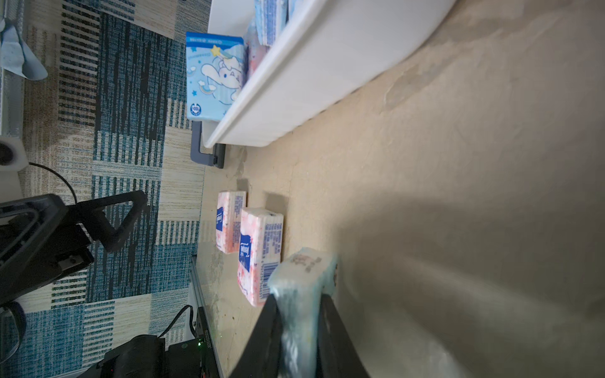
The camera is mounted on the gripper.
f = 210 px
Q1. How wide is the cartoon-printed blue packet located at (x=215, y=53), for grasping purposes? (in inches) Just the number.
A1. 2

